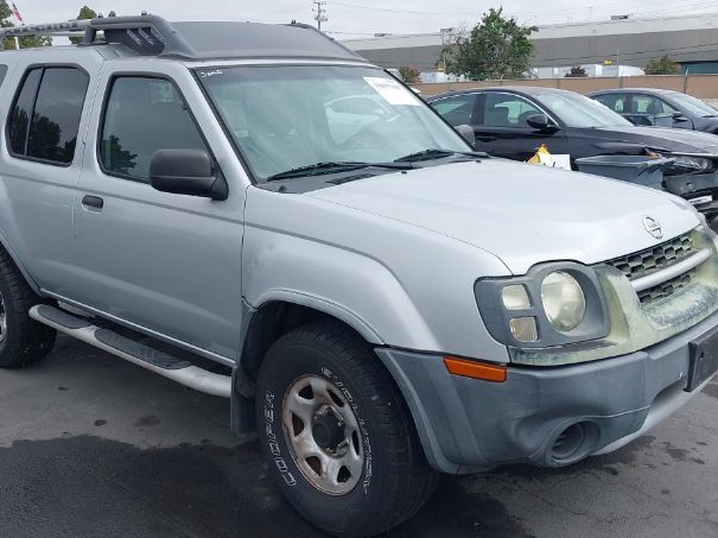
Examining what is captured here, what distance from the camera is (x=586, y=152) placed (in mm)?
9599

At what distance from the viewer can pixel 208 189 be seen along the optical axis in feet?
11.7

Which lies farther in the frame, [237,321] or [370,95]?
[370,95]

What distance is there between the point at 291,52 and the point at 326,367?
6.51 ft

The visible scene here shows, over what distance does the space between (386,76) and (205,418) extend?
220 centimetres

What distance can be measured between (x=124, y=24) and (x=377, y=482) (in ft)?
9.28

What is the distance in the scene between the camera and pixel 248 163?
3.69 m

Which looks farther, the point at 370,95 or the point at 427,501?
the point at 370,95

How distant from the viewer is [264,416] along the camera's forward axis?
3.51 m

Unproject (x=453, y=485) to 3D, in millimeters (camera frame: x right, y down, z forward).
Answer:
(436, 994, 3847)

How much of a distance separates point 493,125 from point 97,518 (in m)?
7.91

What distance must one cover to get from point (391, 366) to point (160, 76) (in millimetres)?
2012

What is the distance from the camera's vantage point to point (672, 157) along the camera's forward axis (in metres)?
9.05

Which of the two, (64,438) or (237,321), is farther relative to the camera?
(64,438)

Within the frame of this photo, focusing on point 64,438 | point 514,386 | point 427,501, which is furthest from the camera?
point 64,438

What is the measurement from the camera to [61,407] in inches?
190

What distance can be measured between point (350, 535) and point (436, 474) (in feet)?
1.40

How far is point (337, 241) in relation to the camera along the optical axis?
318cm

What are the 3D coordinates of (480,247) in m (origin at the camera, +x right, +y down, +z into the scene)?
(0.42, -0.07, 2.90)

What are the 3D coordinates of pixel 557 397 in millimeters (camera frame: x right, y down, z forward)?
(659, 426, 2793)

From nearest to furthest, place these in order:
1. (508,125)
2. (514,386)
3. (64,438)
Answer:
(514,386), (64,438), (508,125)

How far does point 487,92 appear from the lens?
35.1ft

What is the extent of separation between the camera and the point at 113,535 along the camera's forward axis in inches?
136
